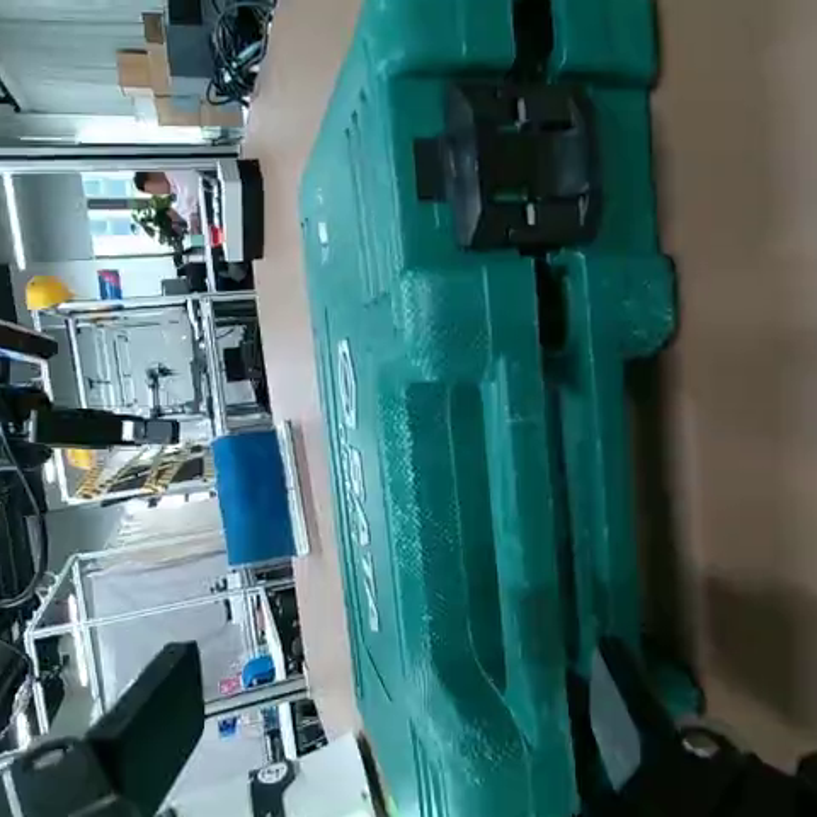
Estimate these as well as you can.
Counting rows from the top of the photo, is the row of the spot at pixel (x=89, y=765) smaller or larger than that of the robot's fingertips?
larger
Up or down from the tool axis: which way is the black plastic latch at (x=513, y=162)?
up
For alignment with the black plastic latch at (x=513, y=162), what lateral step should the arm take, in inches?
right: 1.2 inches
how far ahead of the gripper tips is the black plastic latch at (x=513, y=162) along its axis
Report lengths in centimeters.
approximately 4.3 centimeters
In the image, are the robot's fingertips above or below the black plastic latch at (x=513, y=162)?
below
